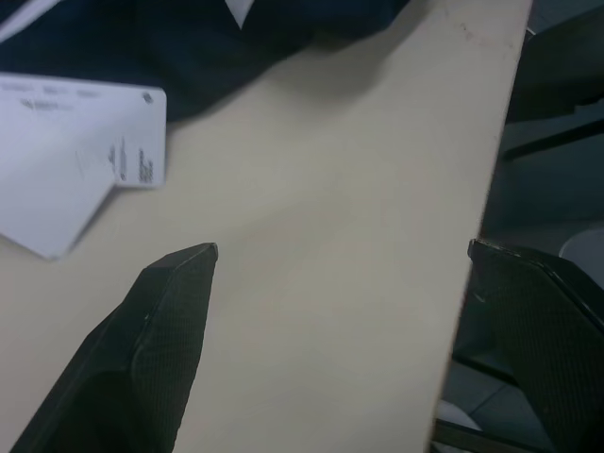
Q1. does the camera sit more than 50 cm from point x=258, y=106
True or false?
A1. False.

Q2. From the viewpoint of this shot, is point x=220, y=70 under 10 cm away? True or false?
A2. False.

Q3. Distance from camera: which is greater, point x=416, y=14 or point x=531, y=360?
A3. The more distant is point x=416, y=14.

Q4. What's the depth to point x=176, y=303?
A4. Its depth is about 7.3 cm.

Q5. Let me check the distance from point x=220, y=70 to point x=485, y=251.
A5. Roughly 18.6 cm.

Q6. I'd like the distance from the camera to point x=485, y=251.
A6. Maybe 9.4 cm.

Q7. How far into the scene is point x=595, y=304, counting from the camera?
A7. Point x=595, y=304 sits about 6.5 cm away.

